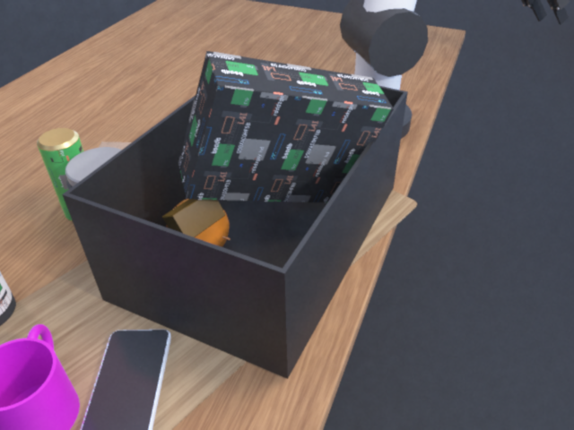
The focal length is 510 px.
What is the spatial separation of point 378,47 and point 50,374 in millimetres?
634

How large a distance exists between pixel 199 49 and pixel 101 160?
2.143 ft

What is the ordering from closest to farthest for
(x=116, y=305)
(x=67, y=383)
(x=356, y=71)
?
(x=67, y=383), (x=116, y=305), (x=356, y=71)

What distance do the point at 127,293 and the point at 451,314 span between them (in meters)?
1.08

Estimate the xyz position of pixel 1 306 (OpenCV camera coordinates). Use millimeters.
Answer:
(-337, 109, 622)

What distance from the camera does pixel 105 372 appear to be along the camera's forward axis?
56.9 cm

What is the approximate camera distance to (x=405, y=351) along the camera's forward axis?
1.36 m

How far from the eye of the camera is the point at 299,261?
48.2 cm

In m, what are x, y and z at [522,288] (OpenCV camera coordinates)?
(0.707, 0.219, 1.518)

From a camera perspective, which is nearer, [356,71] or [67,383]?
[67,383]

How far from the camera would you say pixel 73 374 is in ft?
1.90

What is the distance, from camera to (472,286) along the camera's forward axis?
60.15 inches

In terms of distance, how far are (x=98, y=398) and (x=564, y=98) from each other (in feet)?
8.26

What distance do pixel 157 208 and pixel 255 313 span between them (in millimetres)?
255

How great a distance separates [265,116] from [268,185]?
0.350 ft

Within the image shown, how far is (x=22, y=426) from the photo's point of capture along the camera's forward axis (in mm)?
483

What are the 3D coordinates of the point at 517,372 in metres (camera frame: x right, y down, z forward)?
(0.596, 0.406, 1.305)

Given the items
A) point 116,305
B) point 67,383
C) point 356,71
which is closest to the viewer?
point 67,383

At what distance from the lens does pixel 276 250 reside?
2.343 ft

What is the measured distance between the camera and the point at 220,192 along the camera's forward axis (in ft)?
1.99

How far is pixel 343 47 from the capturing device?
4.096ft

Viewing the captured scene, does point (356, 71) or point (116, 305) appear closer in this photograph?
point (116, 305)
